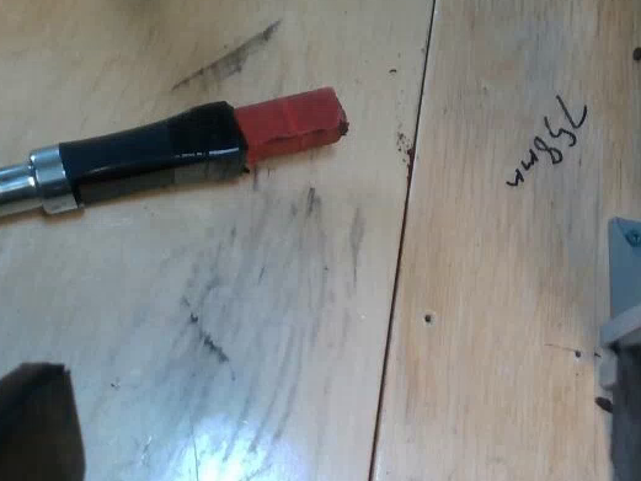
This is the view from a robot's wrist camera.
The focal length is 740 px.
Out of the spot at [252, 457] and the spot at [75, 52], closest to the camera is the spot at [252, 457].
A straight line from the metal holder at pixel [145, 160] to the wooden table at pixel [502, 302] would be 0.165 meters long.
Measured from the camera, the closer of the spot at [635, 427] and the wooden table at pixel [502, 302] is the spot at [635, 427].
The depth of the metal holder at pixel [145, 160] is 0.299 meters.
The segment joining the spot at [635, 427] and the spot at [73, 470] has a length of 0.086 meters.
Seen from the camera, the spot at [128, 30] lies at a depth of 0.351 meters.
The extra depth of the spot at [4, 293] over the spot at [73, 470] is 0.171 meters.
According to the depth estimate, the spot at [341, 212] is 0.333 meters from the camera.
